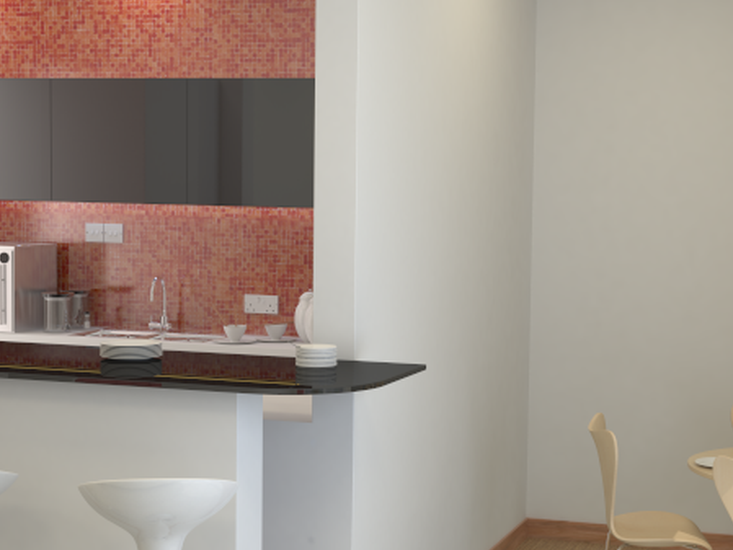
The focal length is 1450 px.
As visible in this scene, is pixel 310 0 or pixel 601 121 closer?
pixel 601 121

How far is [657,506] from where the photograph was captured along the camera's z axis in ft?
23.7

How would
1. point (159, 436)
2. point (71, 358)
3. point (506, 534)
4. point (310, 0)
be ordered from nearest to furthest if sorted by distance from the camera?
point (159, 436), point (71, 358), point (506, 534), point (310, 0)

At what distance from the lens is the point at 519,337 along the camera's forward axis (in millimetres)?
7229

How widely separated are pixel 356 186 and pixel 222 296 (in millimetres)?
3101

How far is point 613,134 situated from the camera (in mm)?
7204

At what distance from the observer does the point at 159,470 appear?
15.3 ft

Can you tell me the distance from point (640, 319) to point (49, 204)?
3.43m

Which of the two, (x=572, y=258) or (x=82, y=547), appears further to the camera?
(x=572, y=258)

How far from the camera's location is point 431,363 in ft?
19.4

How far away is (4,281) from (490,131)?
2.93 m

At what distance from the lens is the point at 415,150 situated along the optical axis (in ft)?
18.5

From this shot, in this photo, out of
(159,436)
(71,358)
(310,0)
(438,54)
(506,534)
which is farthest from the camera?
(310,0)

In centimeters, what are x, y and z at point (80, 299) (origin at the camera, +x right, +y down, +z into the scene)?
(-157, 14, 819)

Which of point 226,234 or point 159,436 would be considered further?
point 226,234

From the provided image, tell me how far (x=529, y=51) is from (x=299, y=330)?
187 cm

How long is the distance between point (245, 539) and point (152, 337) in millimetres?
3394

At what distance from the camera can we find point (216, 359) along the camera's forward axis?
16.7 ft

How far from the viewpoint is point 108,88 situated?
7803mm

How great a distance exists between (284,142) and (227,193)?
1.36 feet

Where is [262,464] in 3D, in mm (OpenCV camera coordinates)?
(-337, 617, 4757)

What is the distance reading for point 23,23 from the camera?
8.37 meters

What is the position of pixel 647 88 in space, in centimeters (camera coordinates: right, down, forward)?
(140, -93, 713)
